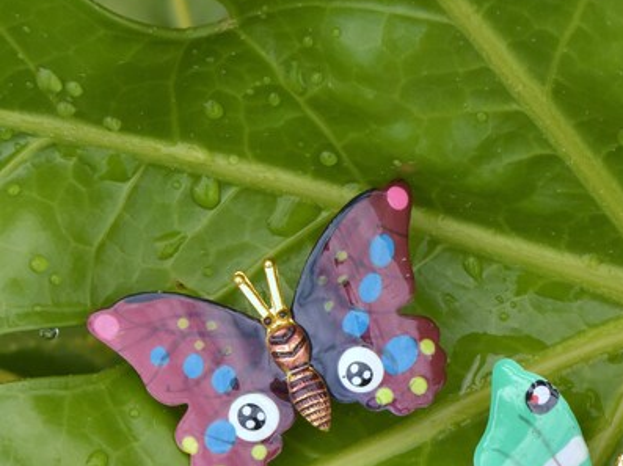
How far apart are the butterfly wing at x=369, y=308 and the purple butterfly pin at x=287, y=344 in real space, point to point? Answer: 10 mm
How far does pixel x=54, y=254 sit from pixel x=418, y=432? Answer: 46 mm
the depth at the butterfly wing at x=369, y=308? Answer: 222 mm
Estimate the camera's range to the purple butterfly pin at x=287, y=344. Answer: 222 mm
